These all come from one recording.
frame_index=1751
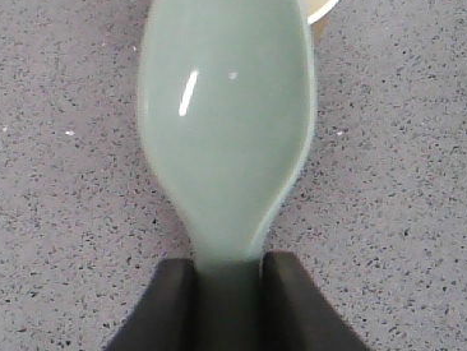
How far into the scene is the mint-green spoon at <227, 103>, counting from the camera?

about 14.5 cm

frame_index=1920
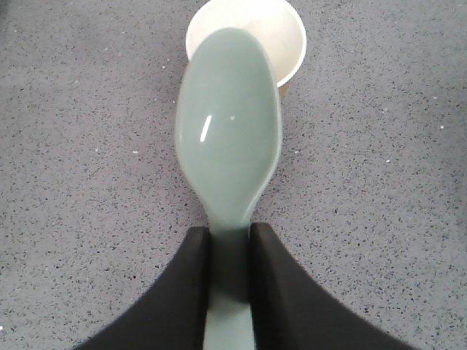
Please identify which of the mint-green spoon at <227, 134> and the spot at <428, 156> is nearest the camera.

the mint-green spoon at <227, 134>

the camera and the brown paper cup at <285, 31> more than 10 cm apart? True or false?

true

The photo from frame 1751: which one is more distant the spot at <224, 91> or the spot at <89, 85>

the spot at <89, 85>

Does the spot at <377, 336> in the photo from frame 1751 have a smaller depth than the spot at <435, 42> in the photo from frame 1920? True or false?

true

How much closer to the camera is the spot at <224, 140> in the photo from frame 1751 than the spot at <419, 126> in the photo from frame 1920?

24.1 cm

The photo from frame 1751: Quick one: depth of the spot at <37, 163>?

about 37.8 cm

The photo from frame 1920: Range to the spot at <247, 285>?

about 11.8 cm

